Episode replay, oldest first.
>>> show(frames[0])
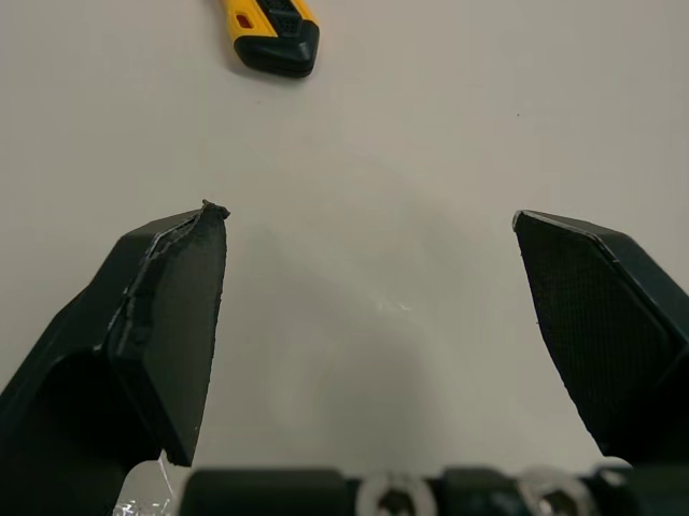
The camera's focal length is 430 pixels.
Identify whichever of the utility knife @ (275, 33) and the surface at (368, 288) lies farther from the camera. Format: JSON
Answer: {"result": "utility knife @ (275, 33)"}
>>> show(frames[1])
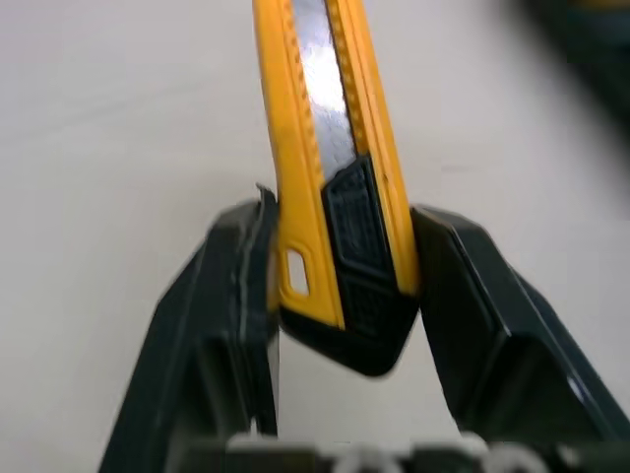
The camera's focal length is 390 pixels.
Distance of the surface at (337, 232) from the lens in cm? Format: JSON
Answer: {"result_cm": 8.4}
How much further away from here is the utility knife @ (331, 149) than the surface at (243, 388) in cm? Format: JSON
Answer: {"result_cm": 2.9}
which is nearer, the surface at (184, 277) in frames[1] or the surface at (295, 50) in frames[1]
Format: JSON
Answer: {"result": "surface at (184, 277) in frames[1]"}
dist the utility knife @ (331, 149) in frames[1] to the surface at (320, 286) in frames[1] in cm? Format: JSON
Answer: {"result_cm": 3.2}
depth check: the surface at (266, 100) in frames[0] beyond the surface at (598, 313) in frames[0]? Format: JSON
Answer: {"result": true}
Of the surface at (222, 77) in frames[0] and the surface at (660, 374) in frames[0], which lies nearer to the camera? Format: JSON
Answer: {"result": "surface at (660, 374) in frames[0]"}
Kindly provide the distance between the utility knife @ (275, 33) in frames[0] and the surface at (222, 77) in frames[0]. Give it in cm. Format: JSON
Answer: {"result_cm": 2.6}
